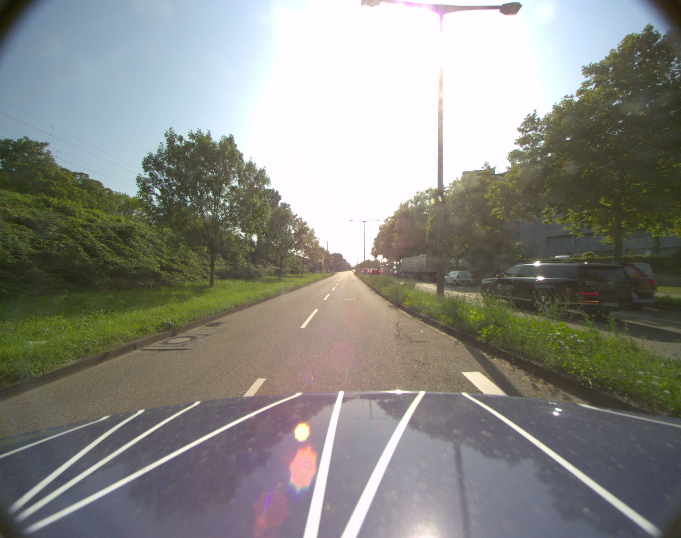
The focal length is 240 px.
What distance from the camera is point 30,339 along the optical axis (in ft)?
15.9

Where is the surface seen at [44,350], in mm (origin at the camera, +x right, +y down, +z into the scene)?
(-5110, 1344, 4102)

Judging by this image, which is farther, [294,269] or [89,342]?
[294,269]

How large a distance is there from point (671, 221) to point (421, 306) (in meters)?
18.5

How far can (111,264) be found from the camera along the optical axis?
13309 millimetres

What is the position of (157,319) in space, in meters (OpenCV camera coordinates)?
(-5.16, 1.33, 6.69)

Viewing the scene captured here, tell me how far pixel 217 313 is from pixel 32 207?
1715 centimetres

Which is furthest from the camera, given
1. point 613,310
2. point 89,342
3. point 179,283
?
point 179,283

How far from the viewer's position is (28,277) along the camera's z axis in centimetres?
895

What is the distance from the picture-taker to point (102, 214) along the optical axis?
19686 mm

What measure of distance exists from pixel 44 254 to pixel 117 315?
25.0ft

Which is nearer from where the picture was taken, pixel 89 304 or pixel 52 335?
pixel 52 335

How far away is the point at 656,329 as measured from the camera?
22.1 ft

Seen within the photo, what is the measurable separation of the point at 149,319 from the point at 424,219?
39467mm

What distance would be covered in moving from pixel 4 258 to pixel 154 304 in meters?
5.89

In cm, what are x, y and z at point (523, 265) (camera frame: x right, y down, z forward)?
(2567, -83, 3377)

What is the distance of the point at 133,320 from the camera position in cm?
664

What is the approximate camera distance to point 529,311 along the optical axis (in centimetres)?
927

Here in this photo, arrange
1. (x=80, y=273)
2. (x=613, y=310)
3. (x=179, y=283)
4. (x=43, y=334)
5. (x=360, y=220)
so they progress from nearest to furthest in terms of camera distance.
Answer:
1. (x=43, y=334)
2. (x=613, y=310)
3. (x=80, y=273)
4. (x=179, y=283)
5. (x=360, y=220)

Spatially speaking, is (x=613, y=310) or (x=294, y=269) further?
(x=294, y=269)

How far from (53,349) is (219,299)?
7456 millimetres

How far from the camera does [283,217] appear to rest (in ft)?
96.1

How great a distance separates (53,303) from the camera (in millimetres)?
8076
